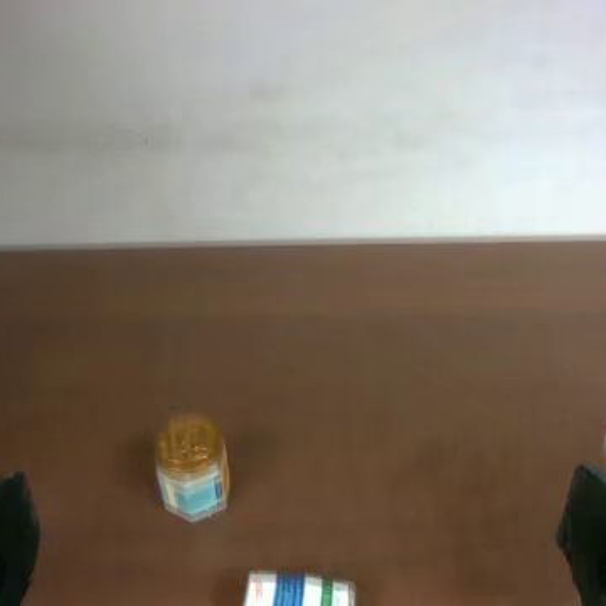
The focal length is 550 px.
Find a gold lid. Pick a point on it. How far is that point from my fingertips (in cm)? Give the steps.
Where the fingertips would meet: at (298, 498), depth ≈ 9.5 cm
Gold lid: at (189, 438), depth ≈ 32.1 cm
Forward = object depth - fingertip depth = 32.1 - 9.5 = 22.6 cm
Right of the fingertips ≈ -6.7 cm
Down from the fingertips ≈ 4.5 cm
Distance = sqrt(forward^2 + right^2 + down^2) = sqrt(22.6^2 + (-6.7)^2 + 4.5^2) = 24.0 cm
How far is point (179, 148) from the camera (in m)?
0.596
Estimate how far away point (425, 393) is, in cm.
42.6
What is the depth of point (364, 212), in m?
0.636
